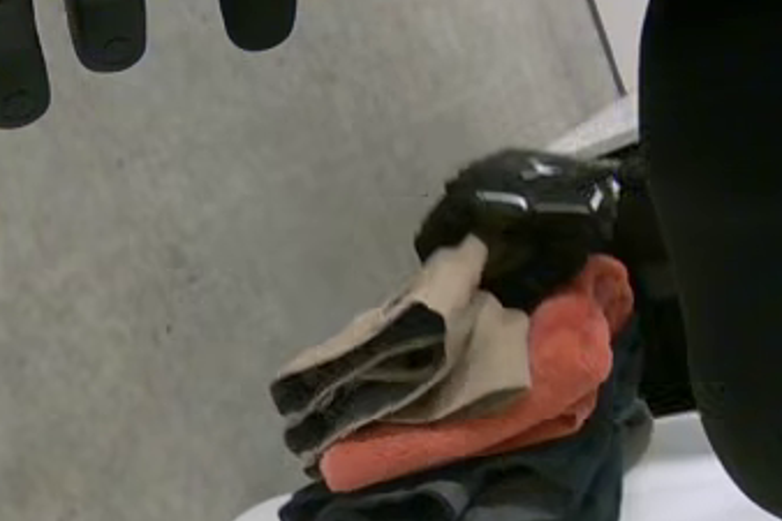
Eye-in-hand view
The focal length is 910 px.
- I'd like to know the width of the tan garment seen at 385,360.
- About 0.064 m across.
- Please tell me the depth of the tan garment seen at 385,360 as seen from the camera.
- 0.574 m.
